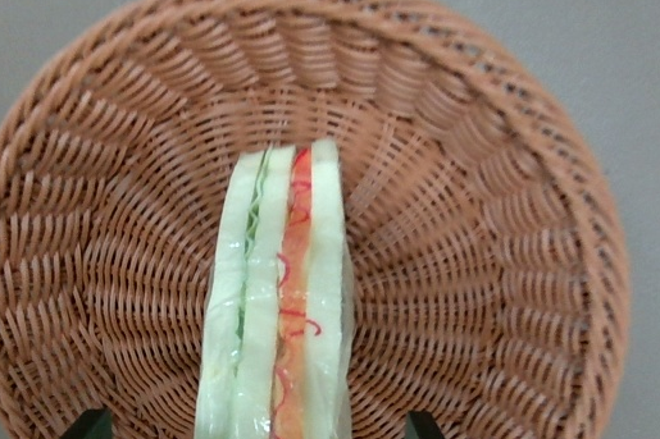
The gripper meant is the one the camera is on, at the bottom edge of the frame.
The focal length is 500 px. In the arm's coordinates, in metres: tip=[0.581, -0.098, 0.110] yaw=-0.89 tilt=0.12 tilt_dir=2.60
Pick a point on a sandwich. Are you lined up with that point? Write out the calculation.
Sandwich: at (274, 355)
Where the gripper would land: (262, 417)
Gap right in the image ≈ 0.003 m
Gap up in the image ≈ 0.018 m
Image right, in the arm's axes = (cos(yaw), sin(yaw)) = (cos(-0.89), sin(-0.89)) = (0.629, -0.777)
Image up, in the arm's axes = (-sin(yaw), cos(yaw)) = (0.777, 0.629)
Move = gap right * image right + gap up * image up = 0.003 * (0.629, -0.777) + 0.018 * (0.777, 0.629) = (0.016, 0.009) m
New position = tip + move = (0.581, -0.098) + (0.016, 0.009) = (0.597, -0.089) m
Length of the move = sqrt(0.016^2 + 0.009^2) = 0.018 m
Lined up (within 0.02 m)? 0.018 < 0.02, so yes
